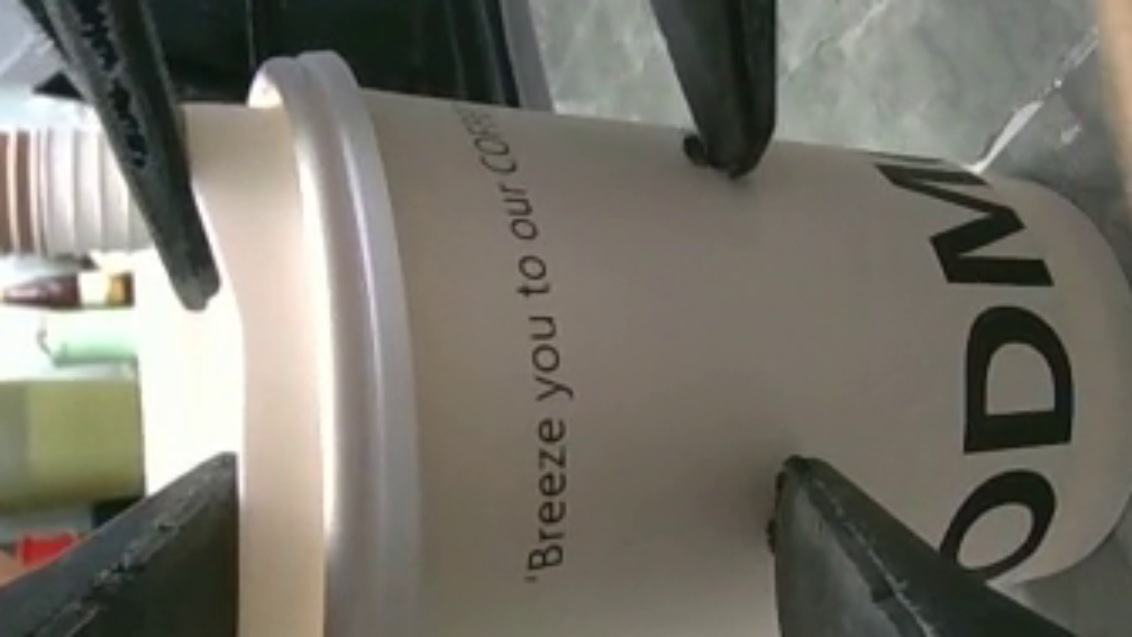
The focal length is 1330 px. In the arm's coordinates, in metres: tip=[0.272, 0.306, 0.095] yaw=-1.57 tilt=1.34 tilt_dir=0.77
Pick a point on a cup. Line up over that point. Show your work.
Cup: at (533, 345)
Spot straight below the gripper: (977, 449)
Gap right in the image: about 0.010 m, after correcting for the viewing angle (in raw pixels, the point is left of the landing spot)
Gap up in the image: about 0.017 m
Image right, in the arm's axes = (cos(yaw), sin(yaw)) = (cos(-1.57), sin(-1.57)) = (0.001, -1.000)
Image up, in the arm's axes = (-sin(yaw), cos(yaw)) = (1.000, 0.001)
Move = gap right * image right + gap up * image up = 0.010 * (0.001, -1.000) + 0.017 * (1.000, 0.001) = (0.017, -0.010) m
Target = tip + move = (0.272, 0.306) + (0.017, -0.010) = (0.289, 0.296) m
Length of the move = sqrt(0.017^2 + (-0.010)^2) = 0.01972 m
Lined up already (within 0.02 m)? 0.01972 < 0.02, so yes
